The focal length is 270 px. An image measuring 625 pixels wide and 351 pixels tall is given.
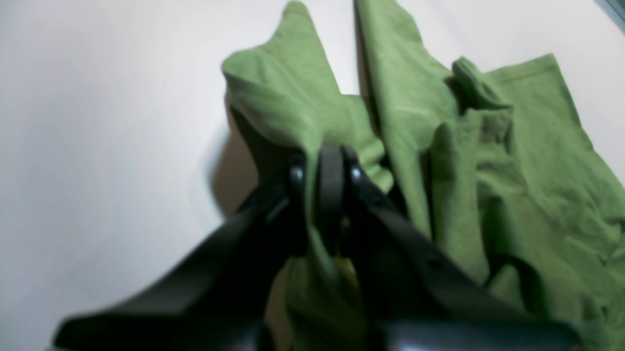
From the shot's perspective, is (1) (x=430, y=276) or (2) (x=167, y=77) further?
(2) (x=167, y=77)

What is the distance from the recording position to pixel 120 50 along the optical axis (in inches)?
6.71

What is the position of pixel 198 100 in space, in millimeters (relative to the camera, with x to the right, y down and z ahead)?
(-77, -51, 172)

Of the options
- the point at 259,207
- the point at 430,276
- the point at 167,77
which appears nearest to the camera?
the point at 430,276

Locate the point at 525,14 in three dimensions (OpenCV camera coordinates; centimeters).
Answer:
(22.0, -17.4, 27.6)

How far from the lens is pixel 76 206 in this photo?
14.0 centimetres

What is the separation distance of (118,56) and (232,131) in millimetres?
87

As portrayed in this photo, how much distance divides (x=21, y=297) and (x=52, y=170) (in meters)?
0.07

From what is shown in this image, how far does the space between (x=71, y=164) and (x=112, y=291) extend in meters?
0.07

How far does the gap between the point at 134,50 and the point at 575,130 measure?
1.141 ft

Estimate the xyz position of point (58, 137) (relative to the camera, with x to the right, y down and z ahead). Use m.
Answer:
(-0.147, -0.023, 0.148)

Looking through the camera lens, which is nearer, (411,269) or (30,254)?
(411,269)

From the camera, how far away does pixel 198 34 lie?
186mm

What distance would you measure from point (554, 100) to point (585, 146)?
0.05 metres

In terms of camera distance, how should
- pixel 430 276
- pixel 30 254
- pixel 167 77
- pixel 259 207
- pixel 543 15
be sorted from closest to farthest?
pixel 430 276
pixel 259 207
pixel 30 254
pixel 167 77
pixel 543 15

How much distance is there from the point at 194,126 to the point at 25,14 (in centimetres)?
13.2

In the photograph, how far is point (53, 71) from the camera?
0.16 metres

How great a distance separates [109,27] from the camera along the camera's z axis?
17.3 cm

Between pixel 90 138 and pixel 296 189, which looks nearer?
pixel 296 189

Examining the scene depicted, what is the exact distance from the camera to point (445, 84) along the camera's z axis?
0.20 m

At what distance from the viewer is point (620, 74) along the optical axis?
285 mm

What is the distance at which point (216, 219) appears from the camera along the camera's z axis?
0.15 meters

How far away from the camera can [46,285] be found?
127 mm
